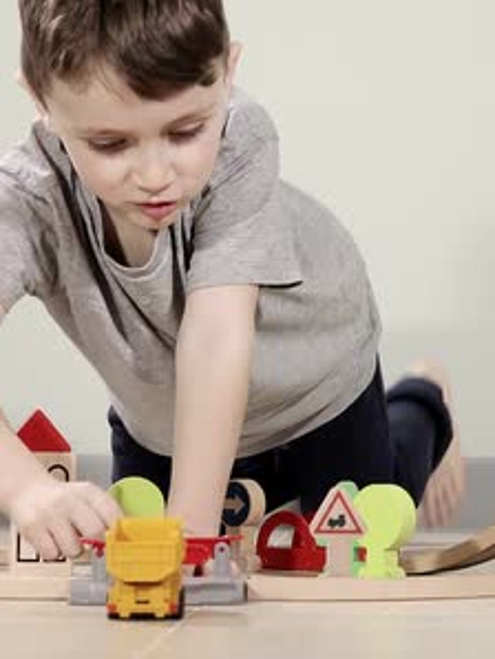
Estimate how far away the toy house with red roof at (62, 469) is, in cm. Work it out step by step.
Edge pixels: (40, 408), (30, 564)
Actual size: about 10.7 cm
Size in the image = sqrt((40 - 30)^2 + (564 - 408)^2) = 156 px
Focal length: about 1810 px
Depth = focal length * actual size / size in the image = 1810 * 10.7 / 156 = 124.1 cm
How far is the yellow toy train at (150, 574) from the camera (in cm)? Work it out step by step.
Edge pixels: (144, 517), (144, 618)
Actual size: about 5.1 cm
Size in the image = 618 - 517 = 101 px
Depth = focal length * actual size / size in the image = 1810 * 5.1 / 101 = 91.4 cm
